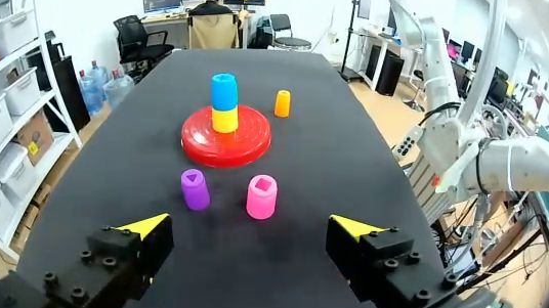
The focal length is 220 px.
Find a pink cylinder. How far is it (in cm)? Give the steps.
Location: (261, 198)
Endpoints: (247, 197), (277, 197)
Size in pixels = 277 - 247 = 30 px
True size ≈ 3.8 cm
Depth = focal length × true size / size in pixels = 220 × 3.8 / 30 = 27.9 cm
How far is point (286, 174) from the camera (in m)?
0.351
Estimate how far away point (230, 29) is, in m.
1.965
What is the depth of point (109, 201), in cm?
28.5
